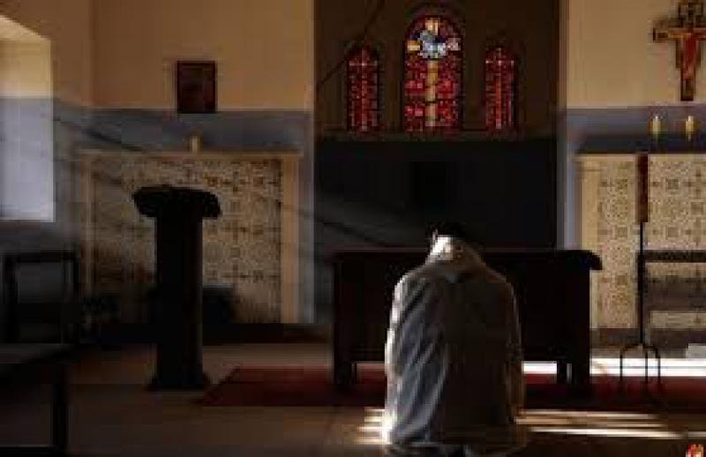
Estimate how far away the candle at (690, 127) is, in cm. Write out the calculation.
Endpoints: (690, 114), (689, 140)
Actual size ≈ 29.4 cm
Size in the image = sqrt((690 - 689)^2 + (140 - 114)^2) = 26 px
Focal length ≈ 1020 px
Depth = focal length * actual size / size in the image = 1020 * 29.4 / 26 = 1153.4 cm
